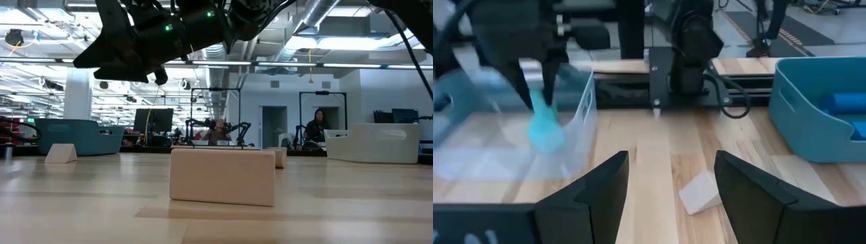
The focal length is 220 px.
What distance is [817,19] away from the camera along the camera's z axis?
2.882m

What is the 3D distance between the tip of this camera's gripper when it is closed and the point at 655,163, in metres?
0.153

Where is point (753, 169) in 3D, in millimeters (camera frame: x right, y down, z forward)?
(38, 18, 82)

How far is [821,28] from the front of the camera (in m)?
2.611

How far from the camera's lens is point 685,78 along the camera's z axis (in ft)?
1.010

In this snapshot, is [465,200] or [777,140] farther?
[777,140]

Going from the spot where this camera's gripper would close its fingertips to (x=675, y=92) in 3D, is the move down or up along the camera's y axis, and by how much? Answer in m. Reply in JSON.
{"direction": "up", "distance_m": 0.062}

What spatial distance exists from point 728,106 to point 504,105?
0.337 metres

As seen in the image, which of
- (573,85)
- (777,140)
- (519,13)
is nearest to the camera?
(519,13)

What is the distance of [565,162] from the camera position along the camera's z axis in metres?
0.250

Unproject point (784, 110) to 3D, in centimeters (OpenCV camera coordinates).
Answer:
(17.0, -1.6, 28.1)

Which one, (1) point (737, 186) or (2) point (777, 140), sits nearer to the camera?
(1) point (737, 186)

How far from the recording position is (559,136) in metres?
0.235

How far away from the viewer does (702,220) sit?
20.8 centimetres

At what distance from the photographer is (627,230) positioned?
20.3 cm

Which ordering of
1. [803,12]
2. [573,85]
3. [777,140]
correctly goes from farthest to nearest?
1. [803,12]
2. [573,85]
3. [777,140]

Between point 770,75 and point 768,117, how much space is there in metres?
0.102

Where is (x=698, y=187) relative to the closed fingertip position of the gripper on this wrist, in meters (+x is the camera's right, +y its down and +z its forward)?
(0.035, 0.047, 0.113)

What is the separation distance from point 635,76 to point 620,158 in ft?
0.982

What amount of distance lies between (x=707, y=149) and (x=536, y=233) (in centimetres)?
25.5

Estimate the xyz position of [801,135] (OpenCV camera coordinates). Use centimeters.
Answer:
(17.7, 1.6, 25.9)

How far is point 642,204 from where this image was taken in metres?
0.221

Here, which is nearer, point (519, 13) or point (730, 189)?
point (730, 189)

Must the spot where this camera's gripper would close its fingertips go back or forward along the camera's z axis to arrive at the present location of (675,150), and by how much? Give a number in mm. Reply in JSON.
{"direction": "forward", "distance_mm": 164}

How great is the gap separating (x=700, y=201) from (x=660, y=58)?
0.258 metres

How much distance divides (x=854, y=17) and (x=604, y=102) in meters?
4.029

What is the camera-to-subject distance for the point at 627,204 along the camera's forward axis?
221mm
